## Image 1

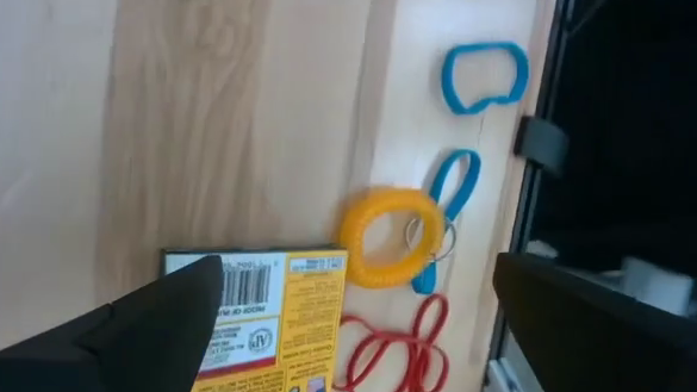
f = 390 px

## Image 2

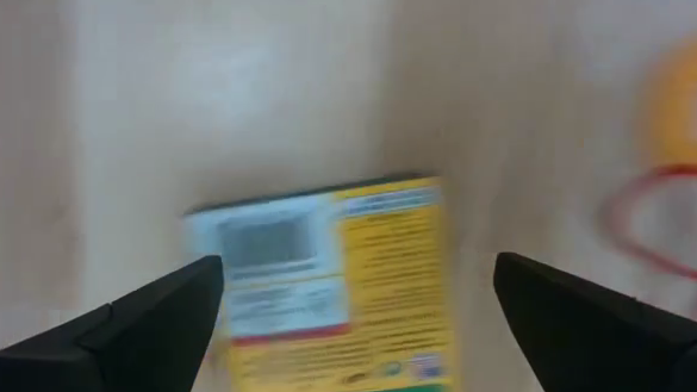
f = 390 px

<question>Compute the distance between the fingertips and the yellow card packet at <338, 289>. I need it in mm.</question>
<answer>10 mm</answer>
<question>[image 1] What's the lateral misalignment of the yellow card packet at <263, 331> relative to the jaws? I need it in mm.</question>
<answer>left 34 mm</answer>
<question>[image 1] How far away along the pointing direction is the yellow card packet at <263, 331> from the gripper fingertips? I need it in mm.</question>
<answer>19 mm</answer>
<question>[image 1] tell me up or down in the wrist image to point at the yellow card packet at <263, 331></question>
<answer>down</answer>
